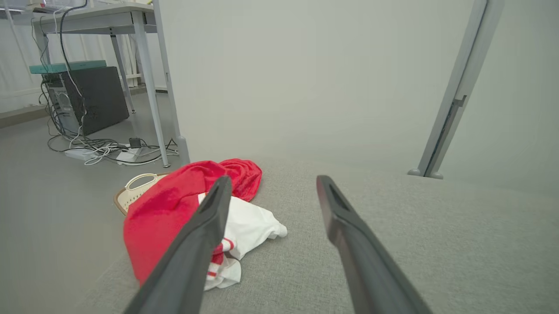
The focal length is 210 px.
Input: How far into the scene is point (306, 92), counting from the camera? I need it in cm. Just the number.
Output: 72.6
Input: How far are point (144, 146) and point (192, 33) from each other? I need it in cm. Just the number.
Output: 98.7
Input: What distance separates point (281, 289) from point (306, 92)? I need it in cm. Just the number.
Output: 63.9
Input: What is the depth value of point (144, 146)? I need it in cm. Just the number.
Output: 143.1
